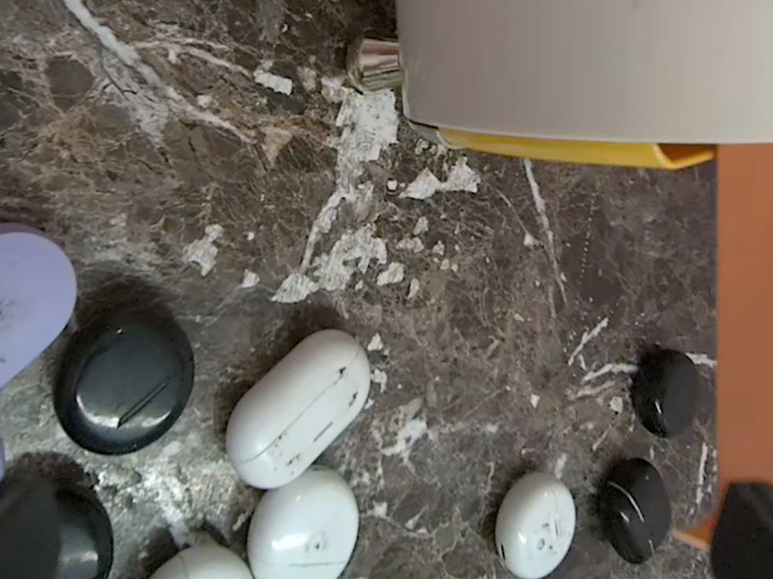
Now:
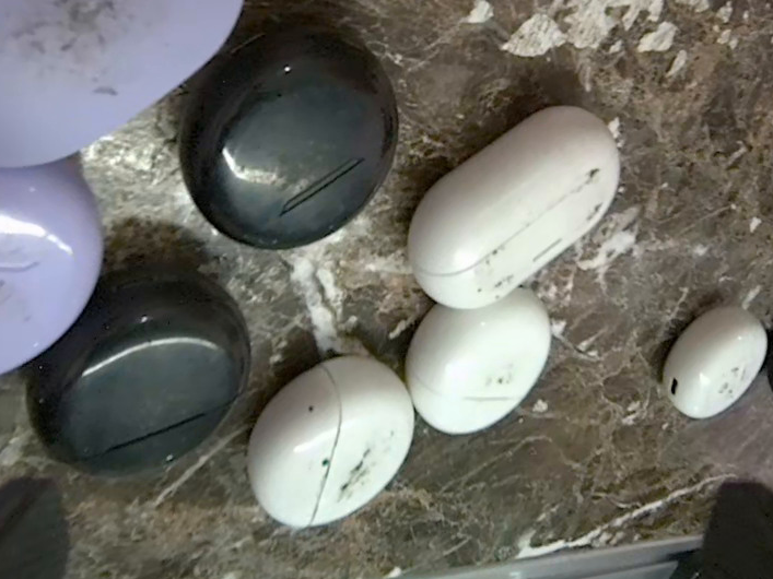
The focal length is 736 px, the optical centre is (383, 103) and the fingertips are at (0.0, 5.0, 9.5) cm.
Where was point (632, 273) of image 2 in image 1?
[434, 454]
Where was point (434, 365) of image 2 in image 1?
[264, 541]
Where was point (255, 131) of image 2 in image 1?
[94, 375]
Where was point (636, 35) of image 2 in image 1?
[373, 275]
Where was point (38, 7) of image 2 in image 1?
out of view
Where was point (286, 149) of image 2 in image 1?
[116, 383]
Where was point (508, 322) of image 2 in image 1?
[315, 497]
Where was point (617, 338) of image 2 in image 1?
[441, 514]
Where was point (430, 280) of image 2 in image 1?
[241, 468]
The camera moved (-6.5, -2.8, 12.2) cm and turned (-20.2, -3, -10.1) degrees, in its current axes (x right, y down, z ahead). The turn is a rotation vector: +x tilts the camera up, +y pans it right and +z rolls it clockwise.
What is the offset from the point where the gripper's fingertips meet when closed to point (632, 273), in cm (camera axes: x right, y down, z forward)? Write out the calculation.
Match in image 1: (434, 454)
Lens distortion: small
Corrected for the turn = (434, 454) rotated by (20.2, 3, 10.1) degrees = (431, 179)
Parallax in x = 431 - 632 = -201 px
Pixels from centre = 431 - 383 = 48 px
Depth = (focal length * move right - pixels from centre * move ahead) / parallax = (736 * (-6.5) - 48 * 12.2) / (-201) = (-4784 - 585.6) / (-201) = -5369.6 / (-201) = 26.7 cm
Right of the camera: about 9.1 cm
Down from the camera: about 5.8 cm
From the fingertips = (right, down, depth) - fingertips = (9.1, 5.8, 26.7) - (0.0, 5.0, 9.5) = (9.1, 0.8, 17.2) cm
Between the fingers? no
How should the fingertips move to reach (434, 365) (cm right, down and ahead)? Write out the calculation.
Match in image 1: (264, 541)
Lens distortion: small
Corrected for the turn = (264, 541) rotated by (20.2, 3, 10.1) degrees = (271, 219)
Parallax in x = 271 - 434 = -163 px
Pixels from centre = 271 - 383 = -112 px
Depth = (focal length * move right - pixels from centre * move ahead) / parallax = (736 * (-6.5) - (-112) * 12.2) / (-163) = (-4784 - (-1366.4)) / (-163) = -3417.6 / (-163) = 21.0 cm
Right of the camera: about 1.5 cm
Down from the camera: about 7.0 cm
From the fingertips = (right, down, depth) - fingertips = (1.5, 7.0, 21.0) - (0.0, 5.0, 9.5) = (1.5, 2.0, 11.5) cm
Between the fingers? no
